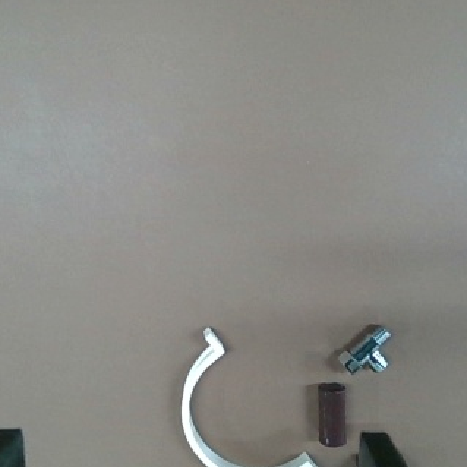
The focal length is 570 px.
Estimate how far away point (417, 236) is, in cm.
59.9
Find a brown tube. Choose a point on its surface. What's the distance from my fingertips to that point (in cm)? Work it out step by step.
Where the fingertips would meet: at (191, 463), depth ≈ 16.4 cm
Brown tube: at (331, 393), depth ≈ 58.6 cm
Forward = object depth - fingertip depth = 58.6 - 16.4 = 42.2 cm
Right of the fingertips ≈ 11.8 cm
Down from the fingertips ≈ 8.7 cm
Straight-line distance = √(forward² + right² + down²) = √(42.2² + 11.8² + 8.7²) = 44.7 cm
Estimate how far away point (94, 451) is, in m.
0.613
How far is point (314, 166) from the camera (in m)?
0.589
